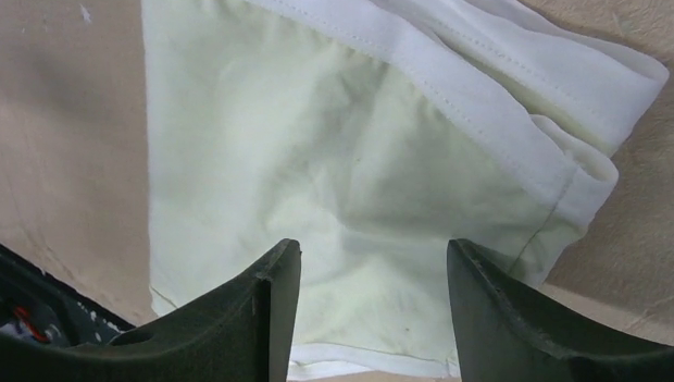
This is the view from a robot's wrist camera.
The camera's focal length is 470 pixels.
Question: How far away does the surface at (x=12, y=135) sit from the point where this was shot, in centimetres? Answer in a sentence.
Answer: Measured from the camera, the surface at (x=12, y=135) is 29.6 centimeters away.

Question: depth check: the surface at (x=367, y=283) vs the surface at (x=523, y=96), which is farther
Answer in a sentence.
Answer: Of the surface at (x=367, y=283) and the surface at (x=523, y=96), the more remote from the camera is the surface at (x=367, y=283).

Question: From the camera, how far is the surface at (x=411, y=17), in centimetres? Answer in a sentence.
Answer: The depth of the surface at (x=411, y=17) is 11.6 centimeters.

